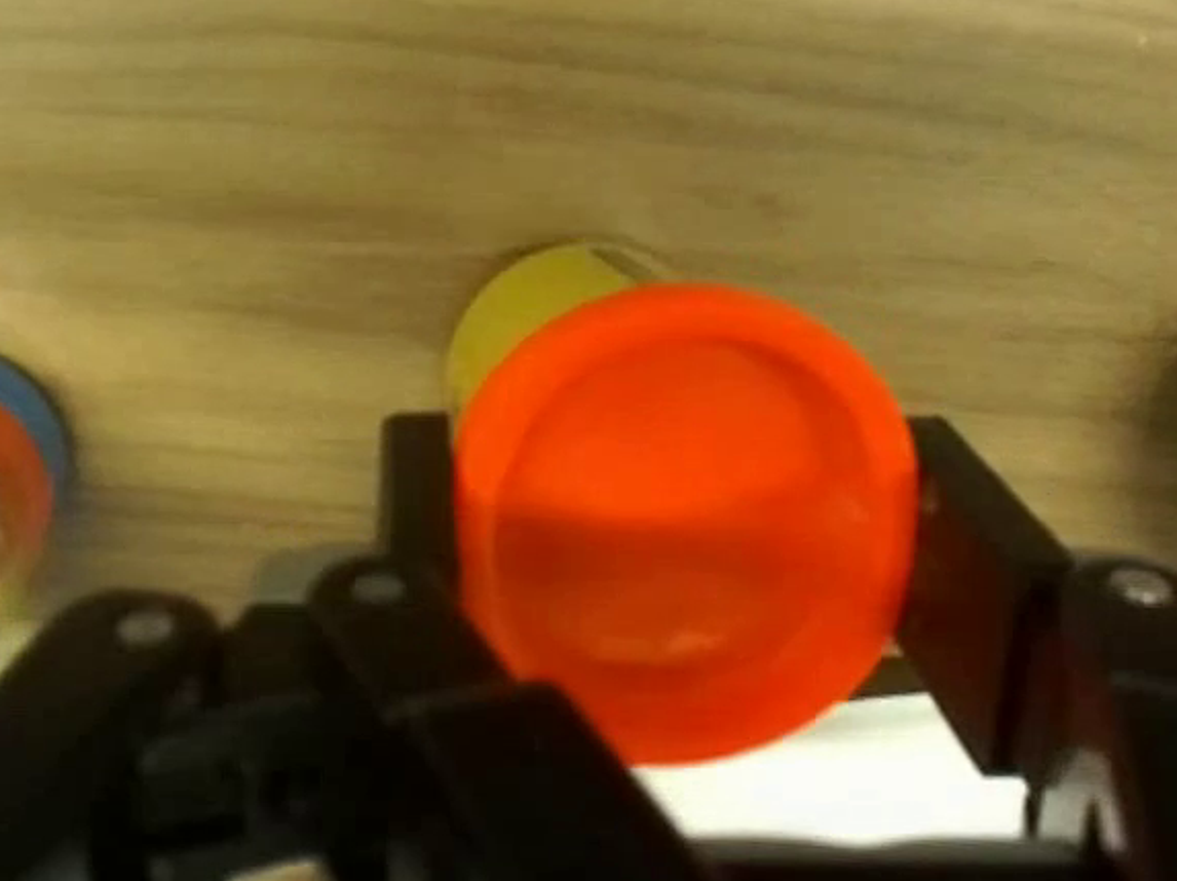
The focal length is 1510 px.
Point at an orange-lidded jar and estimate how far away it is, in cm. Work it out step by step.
Pixel: (680, 532)
Edge pixels: (668, 282), (708, 761)
Size in the image = √((708 − 668)² + (761 − 282)²) = 481 px
Physical size ≈ 5.0 cm
Depth = focal length × physical size ÷ size in the image = 1510 × 5.0 ÷ 481 = 15.7 cm
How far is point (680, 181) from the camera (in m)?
0.202
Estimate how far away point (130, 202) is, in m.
0.200
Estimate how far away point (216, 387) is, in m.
0.209
